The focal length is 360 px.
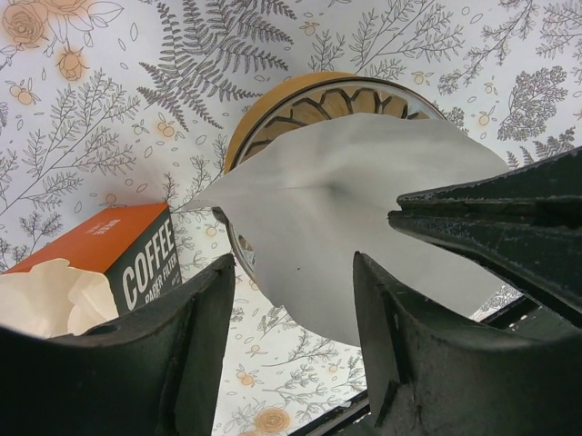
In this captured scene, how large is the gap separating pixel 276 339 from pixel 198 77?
25.9 centimetres

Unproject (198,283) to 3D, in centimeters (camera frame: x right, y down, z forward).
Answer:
(-3.1, 2.0, 11.1)

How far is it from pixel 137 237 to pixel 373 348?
18.4 centimetres

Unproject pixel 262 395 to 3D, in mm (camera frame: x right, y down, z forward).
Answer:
(-38, 195, 390)

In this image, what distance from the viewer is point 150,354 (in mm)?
66

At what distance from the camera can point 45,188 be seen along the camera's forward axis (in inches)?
11.73

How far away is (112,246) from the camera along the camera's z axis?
220 millimetres

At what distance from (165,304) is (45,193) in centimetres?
27.5

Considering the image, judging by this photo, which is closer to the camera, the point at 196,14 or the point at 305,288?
the point at 305,288

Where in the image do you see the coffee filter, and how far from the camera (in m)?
(327, 208), 0.166 m

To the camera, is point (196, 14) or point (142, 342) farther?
point (196, 14)

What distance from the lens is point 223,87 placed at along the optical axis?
286 millimetres

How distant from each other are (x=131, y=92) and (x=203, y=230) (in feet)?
0.419

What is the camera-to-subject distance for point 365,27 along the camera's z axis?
282 millimetres

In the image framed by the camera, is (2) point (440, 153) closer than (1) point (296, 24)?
Yes

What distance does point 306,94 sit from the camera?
0.468 feet

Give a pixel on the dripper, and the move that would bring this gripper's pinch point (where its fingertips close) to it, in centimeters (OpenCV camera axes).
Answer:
(336, 95), offset (1.8, -7.0, -0.5)

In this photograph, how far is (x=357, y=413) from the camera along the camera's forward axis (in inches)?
16.25

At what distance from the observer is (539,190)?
7.4 centimetres
